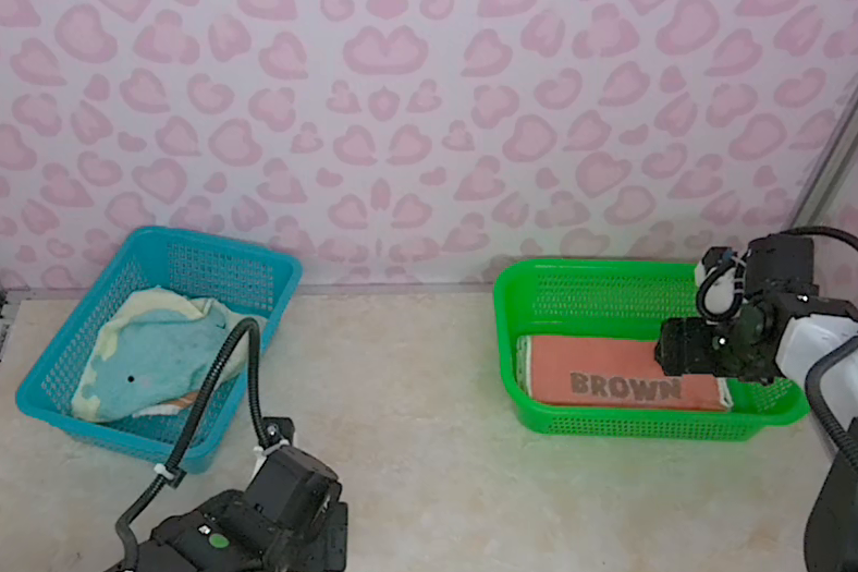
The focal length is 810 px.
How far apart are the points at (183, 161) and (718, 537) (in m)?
0.830
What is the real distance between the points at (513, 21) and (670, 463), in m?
0.577
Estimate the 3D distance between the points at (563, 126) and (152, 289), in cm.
60.5
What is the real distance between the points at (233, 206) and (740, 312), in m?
0.677
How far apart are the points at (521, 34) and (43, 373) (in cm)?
71.3
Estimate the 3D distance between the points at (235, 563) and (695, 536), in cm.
63.1
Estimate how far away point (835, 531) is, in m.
0.557
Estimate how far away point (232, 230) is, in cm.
118.6
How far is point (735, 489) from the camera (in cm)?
101.5
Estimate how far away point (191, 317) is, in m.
1.129
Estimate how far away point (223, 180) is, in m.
1.123
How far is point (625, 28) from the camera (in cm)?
96.4
